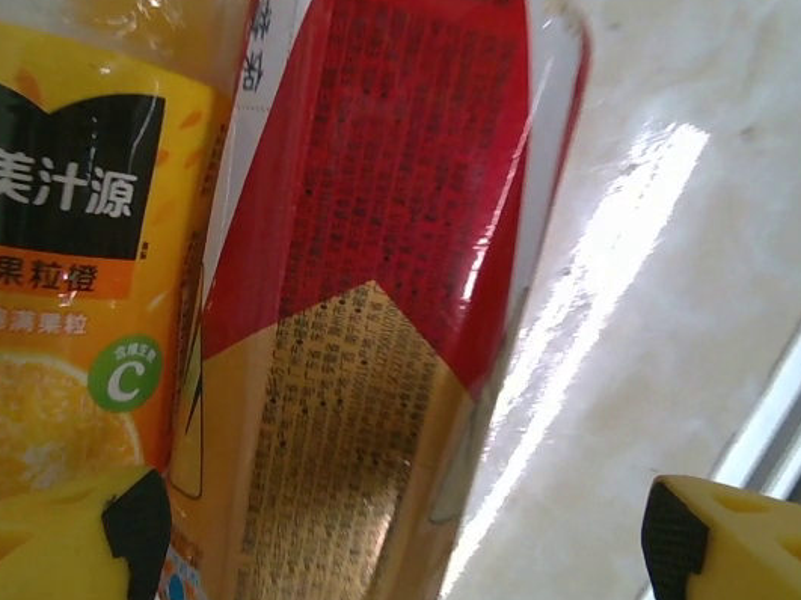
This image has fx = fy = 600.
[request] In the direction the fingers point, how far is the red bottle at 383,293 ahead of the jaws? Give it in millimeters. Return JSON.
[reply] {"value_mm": 22}
